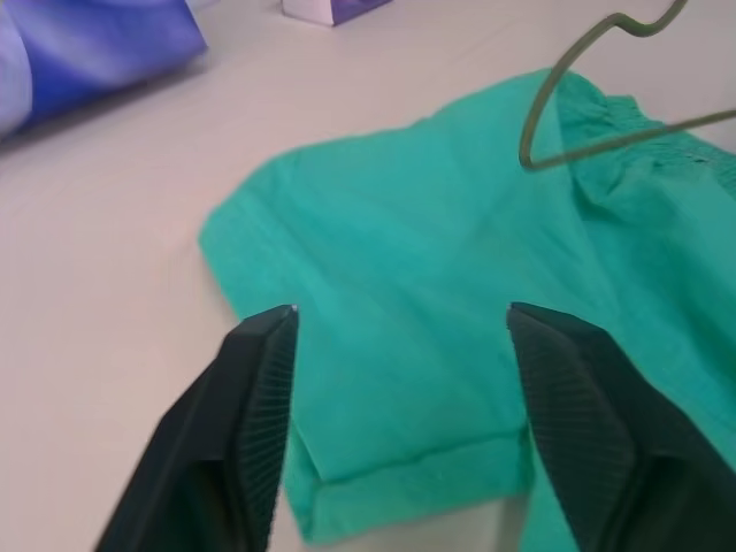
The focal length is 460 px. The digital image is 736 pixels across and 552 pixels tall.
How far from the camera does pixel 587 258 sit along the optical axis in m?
0.222

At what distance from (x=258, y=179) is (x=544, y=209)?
16.4 cm

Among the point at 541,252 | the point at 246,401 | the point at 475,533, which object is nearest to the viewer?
the point at 246,401

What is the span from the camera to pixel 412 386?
0.182m

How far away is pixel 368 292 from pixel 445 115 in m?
0.163

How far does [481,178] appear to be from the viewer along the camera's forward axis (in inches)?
10.52

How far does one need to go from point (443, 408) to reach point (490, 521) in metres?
0.042

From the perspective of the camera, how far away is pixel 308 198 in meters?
0.257

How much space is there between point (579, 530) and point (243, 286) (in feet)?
0.580

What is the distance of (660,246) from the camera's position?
0.215 metres

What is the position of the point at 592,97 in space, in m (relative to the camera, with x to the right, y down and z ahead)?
(0.158, -0.129, 0.316)

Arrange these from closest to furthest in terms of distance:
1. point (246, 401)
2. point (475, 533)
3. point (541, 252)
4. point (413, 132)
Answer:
point (246, 401), point (475, 533), point (541, 252), point (413, 132)

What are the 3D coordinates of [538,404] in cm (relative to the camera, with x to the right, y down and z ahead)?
(3.3, 2.4, 8.8)

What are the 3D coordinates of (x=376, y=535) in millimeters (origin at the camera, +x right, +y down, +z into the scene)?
(3, 89, 156)

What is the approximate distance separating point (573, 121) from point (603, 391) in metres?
0.289

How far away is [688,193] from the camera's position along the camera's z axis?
8.35 inches

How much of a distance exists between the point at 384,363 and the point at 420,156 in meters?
0.149

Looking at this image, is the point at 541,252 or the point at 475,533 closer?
the point at 475,533

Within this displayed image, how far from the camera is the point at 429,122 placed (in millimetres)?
308

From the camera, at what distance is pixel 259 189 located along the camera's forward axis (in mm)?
264

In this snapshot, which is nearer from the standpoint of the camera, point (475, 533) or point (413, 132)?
point (475, 533)

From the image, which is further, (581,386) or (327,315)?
(327,315)

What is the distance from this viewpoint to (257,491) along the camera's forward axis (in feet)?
0.228
